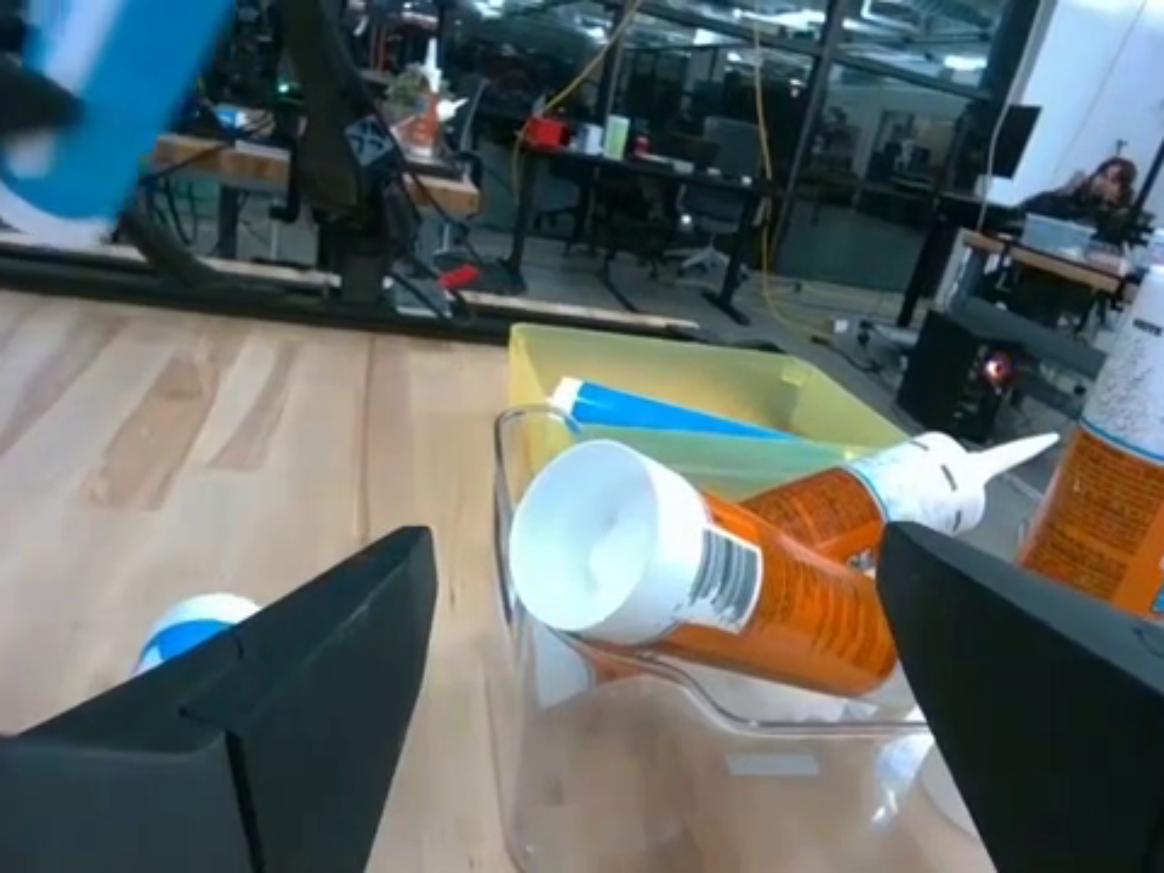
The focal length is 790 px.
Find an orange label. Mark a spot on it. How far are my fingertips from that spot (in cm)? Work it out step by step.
Where the fingertips would meet: at (675, 562), depth ≈ 10.9 cm
Orange label: at (811, 643), depth ≈ 22.5 cm
Ahead = object depth − fingertip depth = 22.5 − 10.9 = 11.6 cm
Right of the fingertips ≈ 5.0 cm
Down from the fingertips ≈ 4.3 cm
Total distance = √(ahead² + right² + down²) = √(11.6² + 5.0² + 4.3²) = 13.3 cm
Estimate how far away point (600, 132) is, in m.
3.767
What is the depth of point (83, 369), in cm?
52.6
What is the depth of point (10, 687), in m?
0.277
